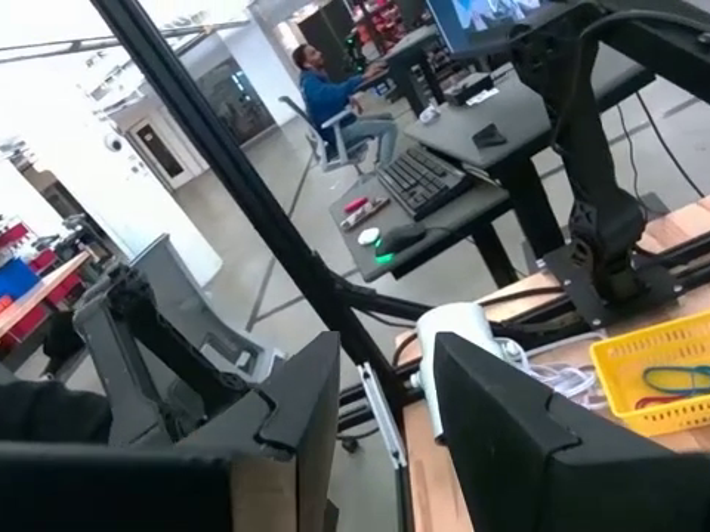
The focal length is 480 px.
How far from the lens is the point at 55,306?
355.9 centimetres

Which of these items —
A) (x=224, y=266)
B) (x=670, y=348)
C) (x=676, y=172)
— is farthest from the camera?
(x=224, y=266)

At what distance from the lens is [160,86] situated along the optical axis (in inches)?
20.92

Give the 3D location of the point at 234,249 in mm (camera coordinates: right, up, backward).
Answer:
(-1278, 179, -5050)

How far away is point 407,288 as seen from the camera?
2591mm

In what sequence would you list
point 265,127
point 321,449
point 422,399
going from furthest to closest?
point 265,127, point 422,399, point 321,449

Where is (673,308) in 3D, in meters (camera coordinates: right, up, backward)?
(0.419, -0.056, -0.639)

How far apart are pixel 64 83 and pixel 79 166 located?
0.755 m

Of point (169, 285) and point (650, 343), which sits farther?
point (169, 285)

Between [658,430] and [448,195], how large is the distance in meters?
0.687

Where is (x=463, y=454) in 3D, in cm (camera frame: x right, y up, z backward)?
(2.0, -3.4, -8.7)

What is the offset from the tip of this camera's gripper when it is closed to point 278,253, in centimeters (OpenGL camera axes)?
(-10.8, 3.5, -51.8)

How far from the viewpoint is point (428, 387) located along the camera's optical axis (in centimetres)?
57.7

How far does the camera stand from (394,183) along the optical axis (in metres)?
1.335

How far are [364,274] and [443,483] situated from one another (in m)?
0.518

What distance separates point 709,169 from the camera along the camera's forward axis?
85.25 inches

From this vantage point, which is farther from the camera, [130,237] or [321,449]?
[130,237]

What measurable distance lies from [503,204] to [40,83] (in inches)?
167.06

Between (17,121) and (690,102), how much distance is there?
4.569 meters

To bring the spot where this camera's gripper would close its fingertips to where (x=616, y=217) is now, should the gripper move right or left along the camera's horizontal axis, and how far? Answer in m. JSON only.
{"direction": "right", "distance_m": 0.309}

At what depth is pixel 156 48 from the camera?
0.517 meters

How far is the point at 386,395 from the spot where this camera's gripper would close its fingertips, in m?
0.648

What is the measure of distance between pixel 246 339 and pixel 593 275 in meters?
1.410

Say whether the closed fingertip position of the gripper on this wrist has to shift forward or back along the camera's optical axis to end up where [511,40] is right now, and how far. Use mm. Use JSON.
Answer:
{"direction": "forward", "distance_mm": 390}

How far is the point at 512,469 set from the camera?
0.223 feet

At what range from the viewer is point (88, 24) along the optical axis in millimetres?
4023

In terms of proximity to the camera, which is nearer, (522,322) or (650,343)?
(650,343)
